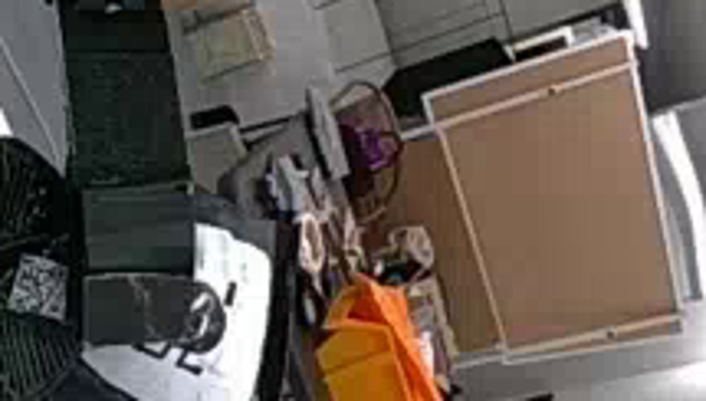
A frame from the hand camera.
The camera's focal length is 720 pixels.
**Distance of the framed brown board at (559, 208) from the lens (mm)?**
3288

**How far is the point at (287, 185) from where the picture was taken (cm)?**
131.9

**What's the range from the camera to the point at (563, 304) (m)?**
3.372

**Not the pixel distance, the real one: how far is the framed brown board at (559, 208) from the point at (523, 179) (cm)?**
21.0

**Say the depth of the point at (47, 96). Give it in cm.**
200.5

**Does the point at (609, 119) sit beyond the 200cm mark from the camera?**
Yes.

